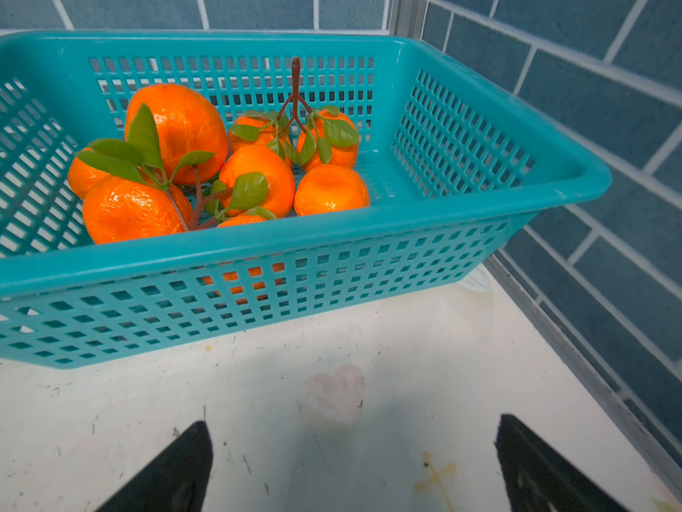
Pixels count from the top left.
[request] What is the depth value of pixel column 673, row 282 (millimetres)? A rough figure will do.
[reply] Depth: 193 mm.
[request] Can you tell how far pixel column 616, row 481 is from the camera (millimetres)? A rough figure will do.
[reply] About 156 mm.
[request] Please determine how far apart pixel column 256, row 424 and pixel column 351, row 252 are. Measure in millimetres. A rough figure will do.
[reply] Somewhere around 107 mm.
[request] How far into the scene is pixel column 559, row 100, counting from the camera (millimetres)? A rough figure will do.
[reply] Approximately 257 mm.
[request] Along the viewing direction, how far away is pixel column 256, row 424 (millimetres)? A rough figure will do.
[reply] The depth is 162 mm.
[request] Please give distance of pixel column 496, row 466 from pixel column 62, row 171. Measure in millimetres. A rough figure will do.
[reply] About 360 mm, straight-line.
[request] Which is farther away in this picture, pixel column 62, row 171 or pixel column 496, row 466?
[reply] The farther one is pixel column 62, row 171.
